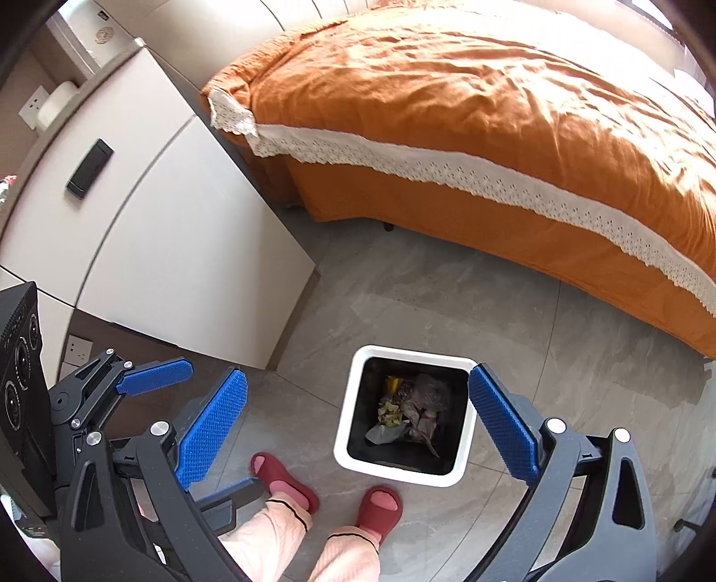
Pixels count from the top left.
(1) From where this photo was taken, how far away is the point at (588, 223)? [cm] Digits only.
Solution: 33.5
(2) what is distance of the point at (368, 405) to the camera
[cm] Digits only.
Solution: 53.0
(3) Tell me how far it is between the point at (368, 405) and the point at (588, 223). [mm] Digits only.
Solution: 547
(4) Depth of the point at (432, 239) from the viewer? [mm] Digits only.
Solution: 812
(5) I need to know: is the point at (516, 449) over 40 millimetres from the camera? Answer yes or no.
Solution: yes
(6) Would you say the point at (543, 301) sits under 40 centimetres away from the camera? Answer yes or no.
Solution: no
